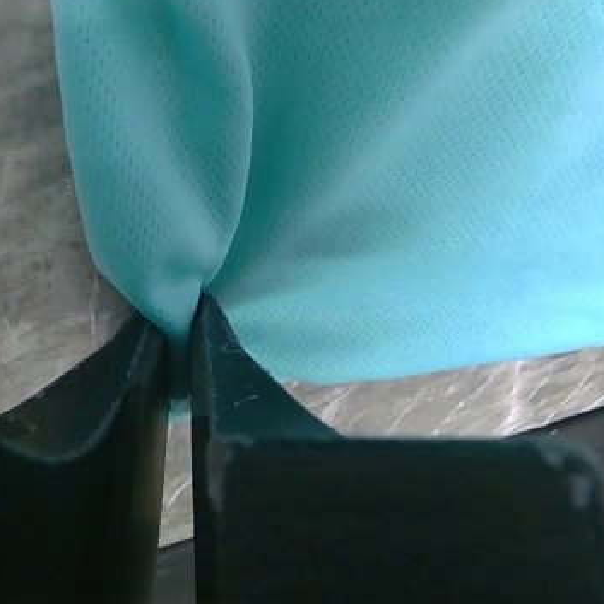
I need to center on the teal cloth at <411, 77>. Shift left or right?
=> right
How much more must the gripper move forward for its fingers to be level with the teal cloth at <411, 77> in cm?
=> 2.3 cm
